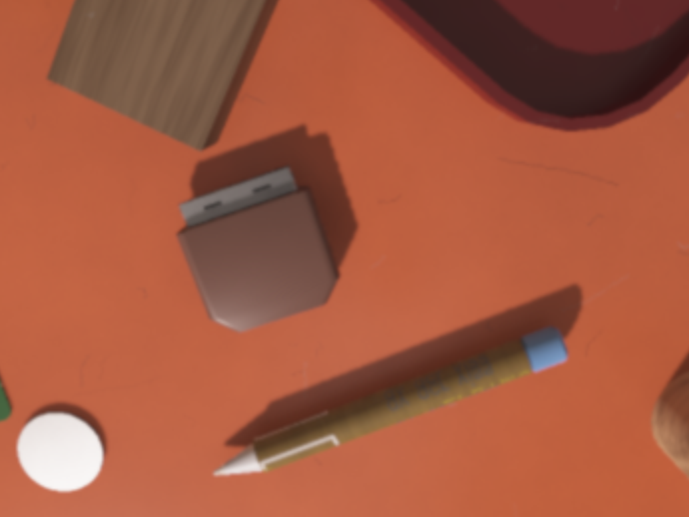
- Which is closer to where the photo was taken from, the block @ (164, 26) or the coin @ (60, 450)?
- The block
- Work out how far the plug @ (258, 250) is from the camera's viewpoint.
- 19.3 cm
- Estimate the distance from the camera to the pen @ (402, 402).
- 20.4 cm
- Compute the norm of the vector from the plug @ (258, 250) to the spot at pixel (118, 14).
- 6.5 cm
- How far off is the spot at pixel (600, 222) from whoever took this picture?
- 20.4 cm
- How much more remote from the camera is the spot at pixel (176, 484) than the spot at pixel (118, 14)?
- 5.6 cm
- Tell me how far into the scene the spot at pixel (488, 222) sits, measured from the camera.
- 20.3 cm
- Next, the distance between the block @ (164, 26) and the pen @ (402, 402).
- 11.3 cm
